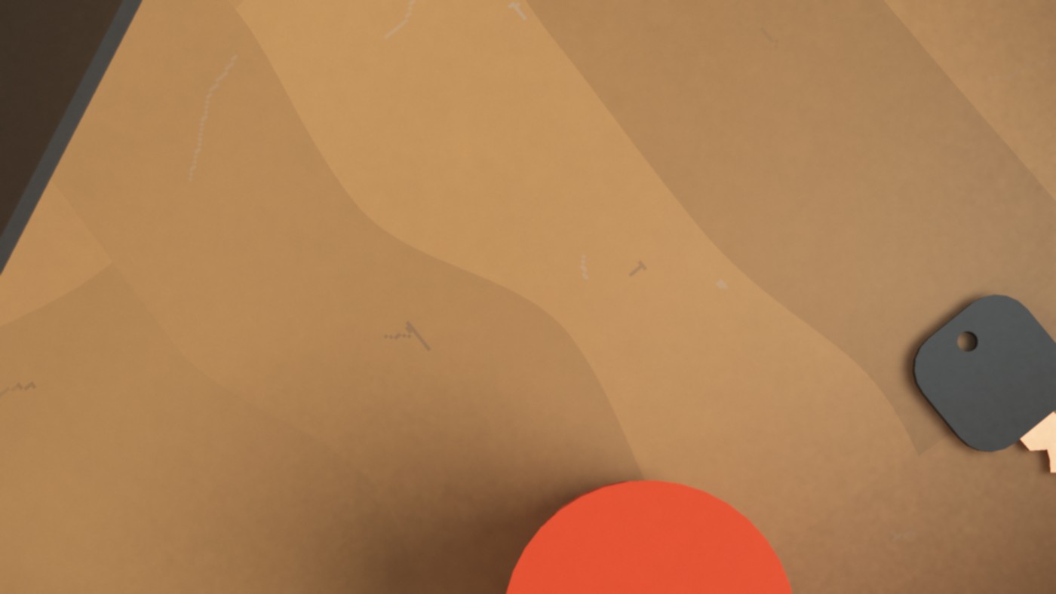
The spot at [175, 560] and the key at pixel [993, 378] are 0.164 m apart.
Between the spot at [585, 207] and the spot at [587, 534], the distance is 0.098 m.
The range from the camera to the key at pixel [993, 378] is 0.464 m.
Seen from the camera, the spot at [941, 276] lies at a depth of 0.470 m.
In camera coordinates, the spot at [913, 370] has a depth of 0.466 m.
A string stretched from the spot at [913, 370] to the spot at [778, 201] would measure 0.043 m.
From the viewpoint of this photo, the spot at [587, 534] is 0.392 m away.
